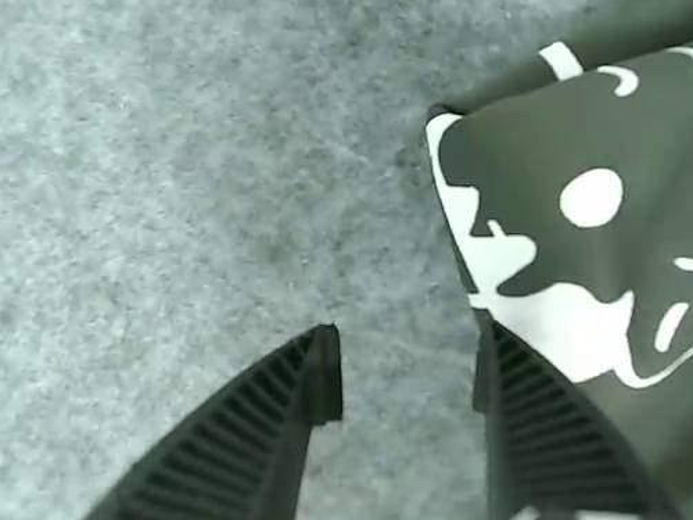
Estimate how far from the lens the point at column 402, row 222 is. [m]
around 0.151 meters
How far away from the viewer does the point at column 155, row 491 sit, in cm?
around 8.7 centimeters
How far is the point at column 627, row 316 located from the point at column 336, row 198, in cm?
around 7.1 centimeters
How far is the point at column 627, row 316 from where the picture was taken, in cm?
around 12.0 centimeters
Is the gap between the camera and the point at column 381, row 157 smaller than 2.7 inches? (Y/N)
N
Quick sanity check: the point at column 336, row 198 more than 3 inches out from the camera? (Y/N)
Y
